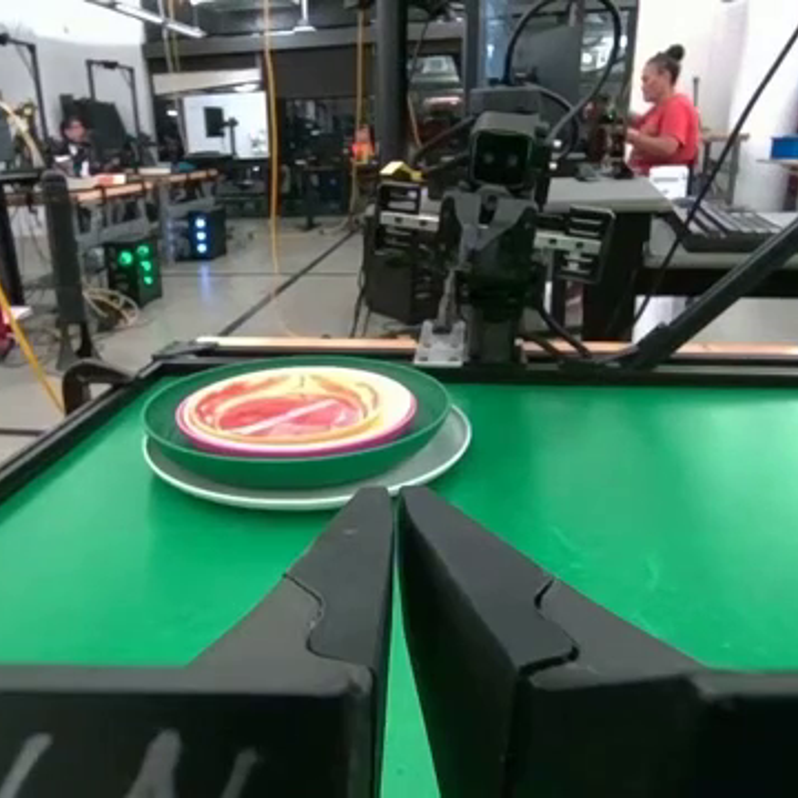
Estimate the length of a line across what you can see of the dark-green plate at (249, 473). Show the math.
Real size ≈ 23.3 cm
Edge pixels: (145, 422), (442, 422)
Size in the image = 442 - 145 = 297 px
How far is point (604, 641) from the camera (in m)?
0.062
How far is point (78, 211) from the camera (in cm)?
395.0
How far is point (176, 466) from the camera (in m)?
0.531
